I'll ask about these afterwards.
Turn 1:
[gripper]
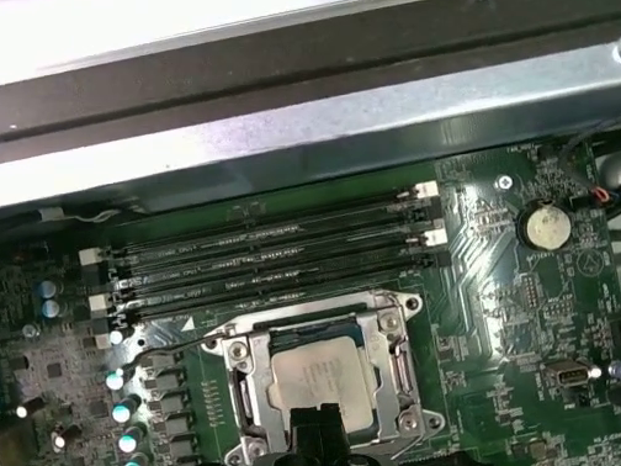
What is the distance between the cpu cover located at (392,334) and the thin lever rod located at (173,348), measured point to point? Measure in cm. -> approximately 10.0 cm
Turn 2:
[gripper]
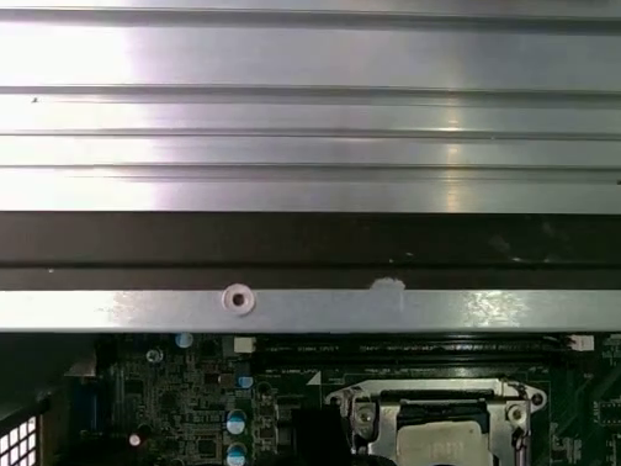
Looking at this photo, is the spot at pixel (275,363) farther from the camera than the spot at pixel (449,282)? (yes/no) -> yes
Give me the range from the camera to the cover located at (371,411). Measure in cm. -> approximately 21.9 cm
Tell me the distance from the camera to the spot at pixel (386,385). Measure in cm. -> approximately 22.3 cm
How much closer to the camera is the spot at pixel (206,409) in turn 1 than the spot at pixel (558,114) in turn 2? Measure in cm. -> 4.3 cm
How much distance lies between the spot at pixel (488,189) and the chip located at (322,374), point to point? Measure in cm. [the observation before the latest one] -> approximately 11.3 cm
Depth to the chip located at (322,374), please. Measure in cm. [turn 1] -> approximately 21.6 cm
